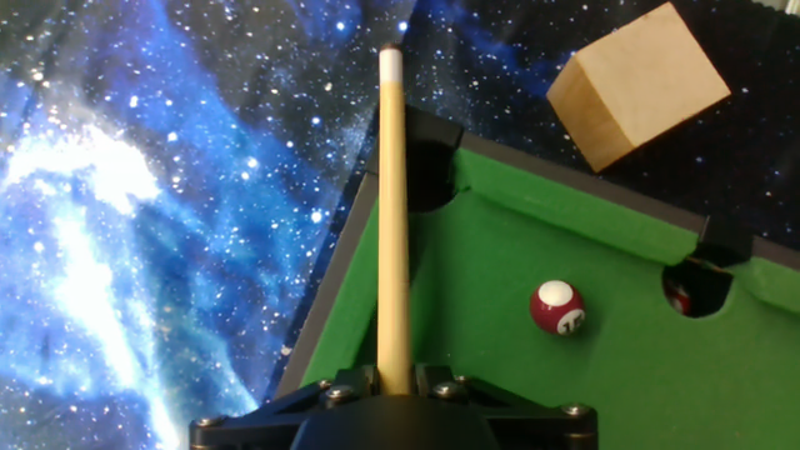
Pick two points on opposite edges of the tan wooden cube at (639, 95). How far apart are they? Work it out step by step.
True size ≈ 5.7 cm
Edges: (604, 36), (662, 134)
Size in pixels = √((662 − 604)² + (134 − 36)²) = 114 px
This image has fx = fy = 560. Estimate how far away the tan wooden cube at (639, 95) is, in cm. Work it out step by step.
Depth = focal length × true size / size in pixels = 560 × 5.7 / 114 = 28.0 cm
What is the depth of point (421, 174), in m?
0.285
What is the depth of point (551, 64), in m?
0.345
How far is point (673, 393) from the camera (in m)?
0.270
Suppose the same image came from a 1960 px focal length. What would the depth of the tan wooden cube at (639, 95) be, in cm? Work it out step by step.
Depth = focal length × true size / size in pixels = 1960 × 5.7 / 114 = 98.0 cm
